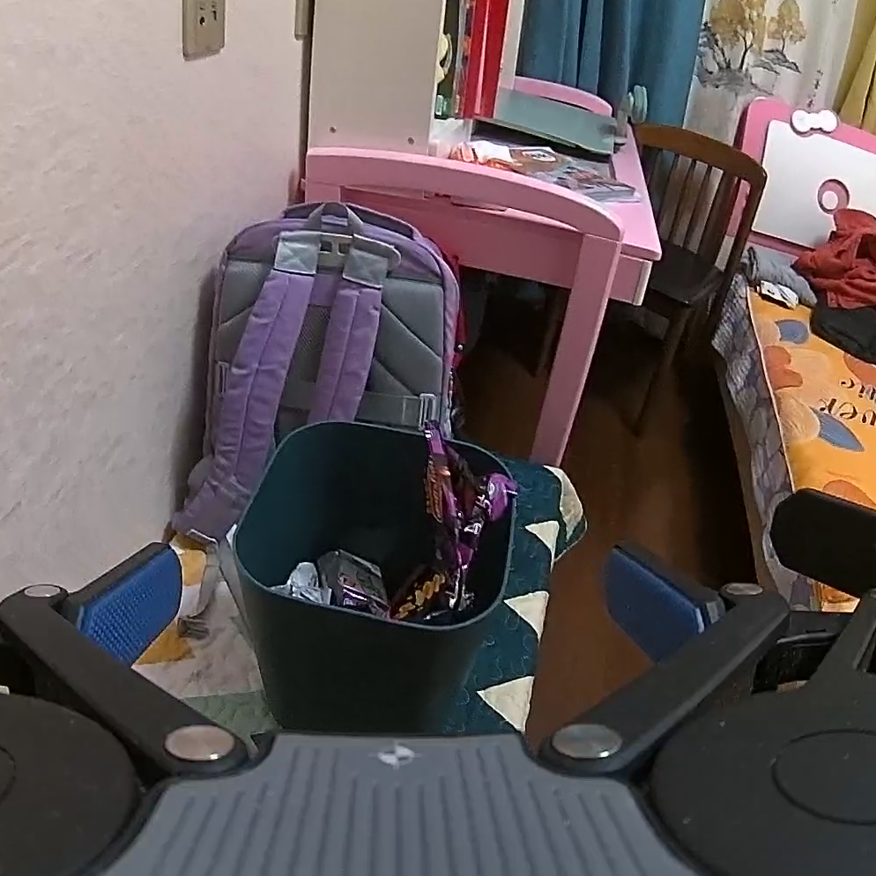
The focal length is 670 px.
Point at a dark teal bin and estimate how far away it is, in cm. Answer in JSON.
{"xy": [339, 486], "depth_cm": 67.3}
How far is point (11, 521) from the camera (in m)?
0.537
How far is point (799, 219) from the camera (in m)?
1.671
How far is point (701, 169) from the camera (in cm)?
169.2
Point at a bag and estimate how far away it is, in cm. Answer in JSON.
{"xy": [335, 302], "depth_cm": 74.9}
